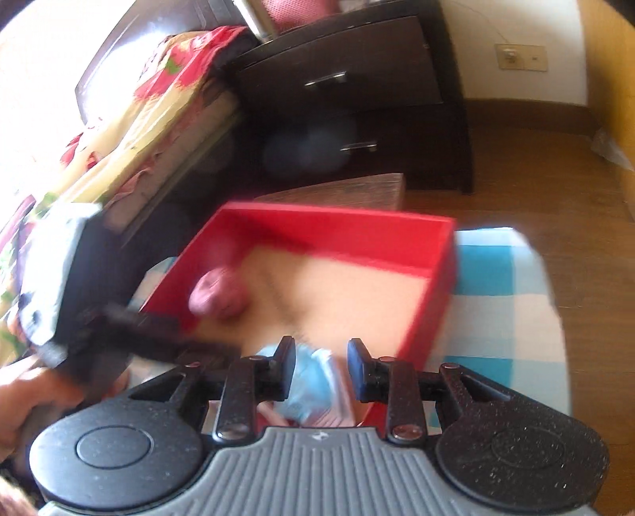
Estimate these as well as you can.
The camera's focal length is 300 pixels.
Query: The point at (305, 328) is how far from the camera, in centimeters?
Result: Approximately 26.9 cm.
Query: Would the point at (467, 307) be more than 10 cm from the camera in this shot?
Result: Yes
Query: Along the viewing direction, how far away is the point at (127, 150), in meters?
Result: It's 0.441 m away.
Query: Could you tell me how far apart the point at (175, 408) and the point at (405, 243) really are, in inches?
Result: 8.3 in or so.
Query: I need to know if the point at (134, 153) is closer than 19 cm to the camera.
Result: No
